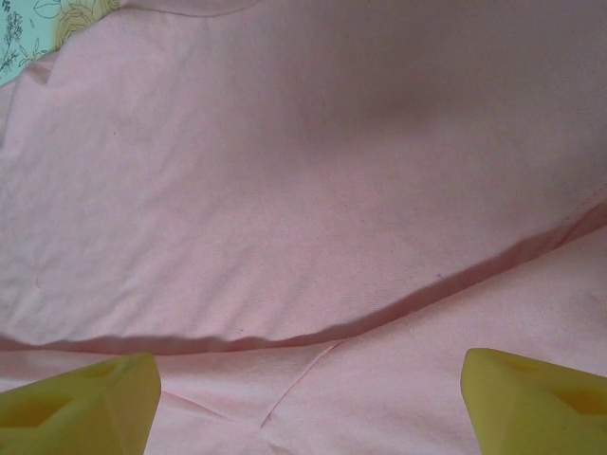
What two moves in the plane at right angles to the fingers would put the TCP in line with the pink cloth at (332, 196)? Report lengths in centimetres.
Answer: Correction is 1.1 cm right and 1.5 cm up.
distance camera the pink cloth at (332, 196)
Report lengths in centimetres.
Answer: Its depth is about 16.2 cm.
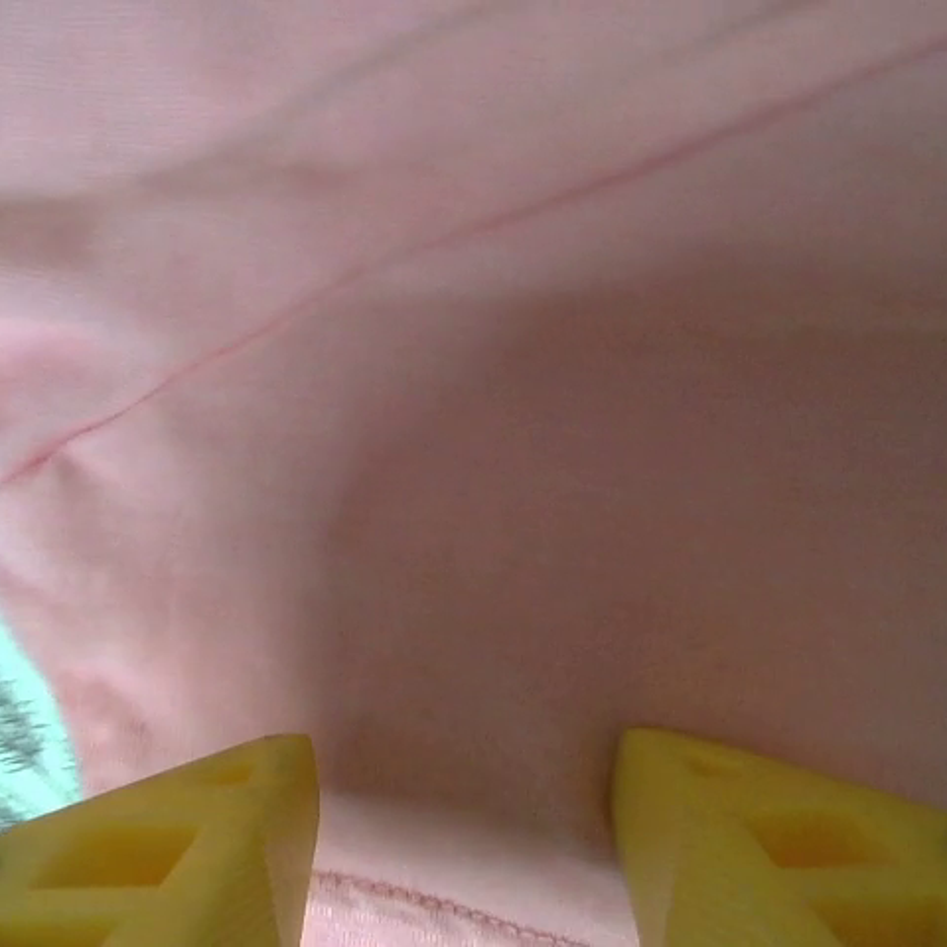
What two moves in the plane at right angles to the fingers would put the TCP in line with the pink cloth at (450, 389)? Report lengths in centimetres.
Answer: Correction is 0.2 cm left and 4.5 cm up.
distance camera the pink cloth at (450, 389)
Report lengths in centimetres.
Answer: Its depth is about 8.2 cm.
